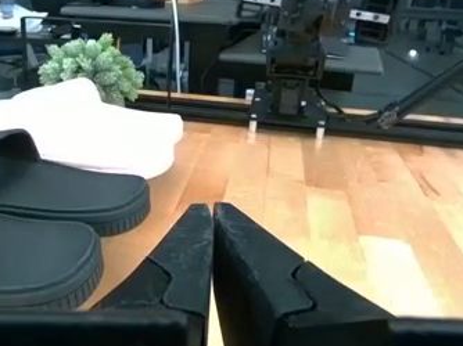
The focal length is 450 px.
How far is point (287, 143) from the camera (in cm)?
68.7
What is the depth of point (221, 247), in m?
0.084
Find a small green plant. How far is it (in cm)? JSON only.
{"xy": [90, 58], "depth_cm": 63.7}
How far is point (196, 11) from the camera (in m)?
1.145
